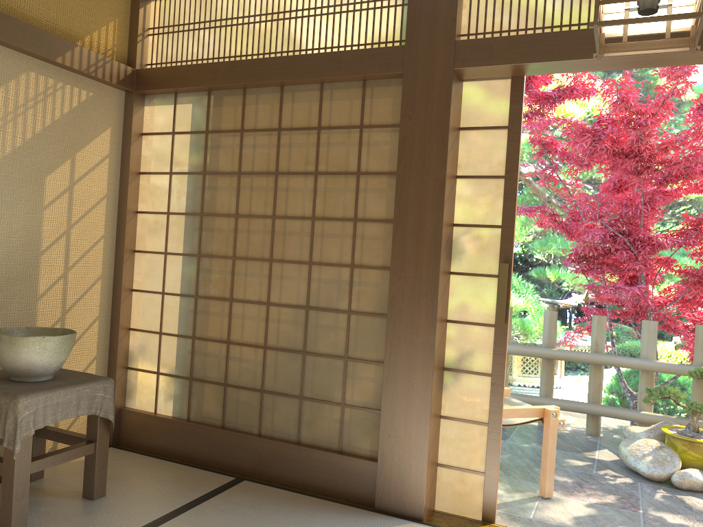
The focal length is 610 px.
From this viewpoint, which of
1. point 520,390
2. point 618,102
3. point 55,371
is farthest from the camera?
point 520,390

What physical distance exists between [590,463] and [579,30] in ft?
10.2

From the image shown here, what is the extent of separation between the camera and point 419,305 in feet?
9.90

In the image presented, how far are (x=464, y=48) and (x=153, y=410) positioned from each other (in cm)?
279

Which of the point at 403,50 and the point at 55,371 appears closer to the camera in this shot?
the point at 55,371

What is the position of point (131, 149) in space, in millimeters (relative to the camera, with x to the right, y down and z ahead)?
(-1380, -712, 3817)

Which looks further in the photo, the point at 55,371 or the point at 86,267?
the point at 86,267

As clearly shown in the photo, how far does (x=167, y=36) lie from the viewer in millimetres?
3824

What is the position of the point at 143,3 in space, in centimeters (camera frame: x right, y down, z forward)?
(-131, -164, 383)

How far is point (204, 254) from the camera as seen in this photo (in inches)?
144

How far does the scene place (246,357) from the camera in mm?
3537

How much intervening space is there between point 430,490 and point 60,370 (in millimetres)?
1983

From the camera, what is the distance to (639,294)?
5.27 metres

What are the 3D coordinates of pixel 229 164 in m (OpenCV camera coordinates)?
(-0.72, -0.59, 3.61)

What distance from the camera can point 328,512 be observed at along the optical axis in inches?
118

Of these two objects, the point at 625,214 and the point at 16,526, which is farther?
the point at 625,214

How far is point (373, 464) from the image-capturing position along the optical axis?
3.15 metres

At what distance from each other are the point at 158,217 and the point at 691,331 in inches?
196

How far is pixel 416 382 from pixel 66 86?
2.54m

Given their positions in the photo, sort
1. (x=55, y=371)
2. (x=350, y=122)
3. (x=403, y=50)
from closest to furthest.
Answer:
1. (x=55, y=371)
2. (x=403, y=50)
3. (x=350, y=122)

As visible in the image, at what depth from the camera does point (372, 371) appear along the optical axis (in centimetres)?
321

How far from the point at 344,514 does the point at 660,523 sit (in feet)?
6.02

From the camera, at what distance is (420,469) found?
300 centimetres
